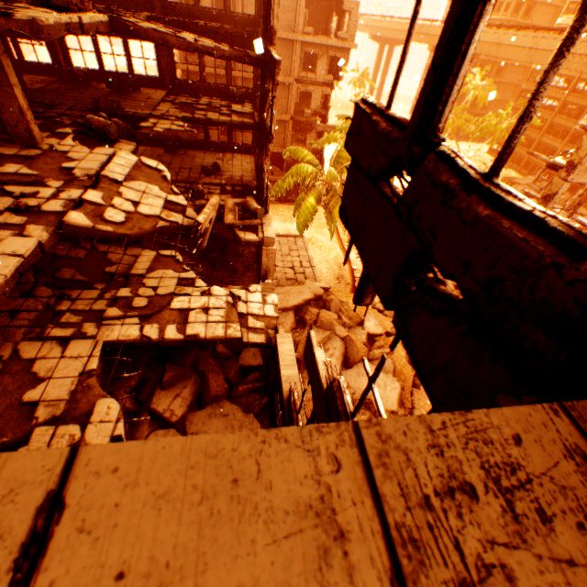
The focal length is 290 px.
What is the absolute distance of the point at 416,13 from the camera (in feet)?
6.84

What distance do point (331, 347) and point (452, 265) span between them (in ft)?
55.3

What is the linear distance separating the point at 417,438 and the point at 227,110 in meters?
17.2

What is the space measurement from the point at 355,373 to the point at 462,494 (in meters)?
18.2

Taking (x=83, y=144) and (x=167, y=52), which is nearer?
(x=83, y=144)

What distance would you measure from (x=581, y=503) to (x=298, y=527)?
1.90 feet

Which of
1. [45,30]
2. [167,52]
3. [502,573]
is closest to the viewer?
[502,573]

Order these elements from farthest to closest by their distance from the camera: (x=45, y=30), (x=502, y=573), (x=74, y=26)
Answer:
1. (x=74, y=26)
2. (x=45, y=30)
3. (x=502, y=573)

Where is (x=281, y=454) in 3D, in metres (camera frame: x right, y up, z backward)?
(-0.02, -0.32, -0.59)

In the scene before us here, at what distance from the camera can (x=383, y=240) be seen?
2.36 meters

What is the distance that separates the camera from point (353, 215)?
9.76ft

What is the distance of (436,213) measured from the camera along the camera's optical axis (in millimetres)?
1727

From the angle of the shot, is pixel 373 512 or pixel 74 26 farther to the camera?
pixel 74 26

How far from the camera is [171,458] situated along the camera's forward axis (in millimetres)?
561

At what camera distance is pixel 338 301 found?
70.9 feet

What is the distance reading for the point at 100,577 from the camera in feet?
1.43

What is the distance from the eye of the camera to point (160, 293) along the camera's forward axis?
30.5 feet

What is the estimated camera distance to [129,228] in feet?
22.4

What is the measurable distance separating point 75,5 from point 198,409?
452 inches

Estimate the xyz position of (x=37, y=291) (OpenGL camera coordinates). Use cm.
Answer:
(-756, 7, -866)

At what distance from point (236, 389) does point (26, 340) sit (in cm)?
572

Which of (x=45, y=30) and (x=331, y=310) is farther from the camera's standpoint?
(x=331, y=310)

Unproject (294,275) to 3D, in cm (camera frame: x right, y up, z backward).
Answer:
(12, 154, -2533)
